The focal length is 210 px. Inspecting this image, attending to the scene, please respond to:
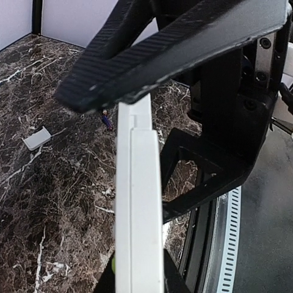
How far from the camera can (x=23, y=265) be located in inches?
9.94

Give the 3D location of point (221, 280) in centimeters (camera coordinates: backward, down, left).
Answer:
(-32.6, 25.4, -14.6)

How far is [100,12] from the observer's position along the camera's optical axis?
0.623 meters

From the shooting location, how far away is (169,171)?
14.5cm

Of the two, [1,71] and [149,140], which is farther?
[1,71]

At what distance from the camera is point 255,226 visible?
16.68 inches

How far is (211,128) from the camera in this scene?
0.446 ft

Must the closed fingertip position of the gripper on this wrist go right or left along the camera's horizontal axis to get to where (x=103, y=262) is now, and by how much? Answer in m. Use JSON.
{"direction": "left", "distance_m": 0.066}

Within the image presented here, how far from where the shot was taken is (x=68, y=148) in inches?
16.06

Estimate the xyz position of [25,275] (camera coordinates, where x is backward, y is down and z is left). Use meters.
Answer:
(-0.244, 0.202, 0.186)

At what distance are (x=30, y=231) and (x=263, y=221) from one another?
505 mm

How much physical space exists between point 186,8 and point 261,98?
6.0cm

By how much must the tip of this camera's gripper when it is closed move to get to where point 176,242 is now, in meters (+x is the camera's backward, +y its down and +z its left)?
(-0.264, 0.122, -0.059)

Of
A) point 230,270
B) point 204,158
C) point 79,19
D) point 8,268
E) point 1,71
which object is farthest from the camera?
point 79,19

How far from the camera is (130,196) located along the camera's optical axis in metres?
0.067

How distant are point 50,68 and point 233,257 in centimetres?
67.5

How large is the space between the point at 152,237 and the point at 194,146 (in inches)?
3.73

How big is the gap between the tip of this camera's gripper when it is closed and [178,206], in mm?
41

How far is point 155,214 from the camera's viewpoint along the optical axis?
0.065 m

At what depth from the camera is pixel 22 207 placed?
1.011 ft

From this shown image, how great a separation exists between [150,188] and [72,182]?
334 mm

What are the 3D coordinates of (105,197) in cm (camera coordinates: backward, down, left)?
(-37.1, 9.3, 7.5)

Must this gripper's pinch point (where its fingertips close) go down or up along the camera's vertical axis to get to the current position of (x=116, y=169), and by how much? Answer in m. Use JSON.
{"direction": "up", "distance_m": 0.046}

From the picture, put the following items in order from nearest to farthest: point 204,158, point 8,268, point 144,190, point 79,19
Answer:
point 144,190 → point 204,158 → point 8,268 → point 79,19

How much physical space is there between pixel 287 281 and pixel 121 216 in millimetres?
543

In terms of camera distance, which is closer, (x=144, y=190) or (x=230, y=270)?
(x=144, y=190)

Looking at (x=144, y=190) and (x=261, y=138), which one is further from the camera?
(x=261, y=138)
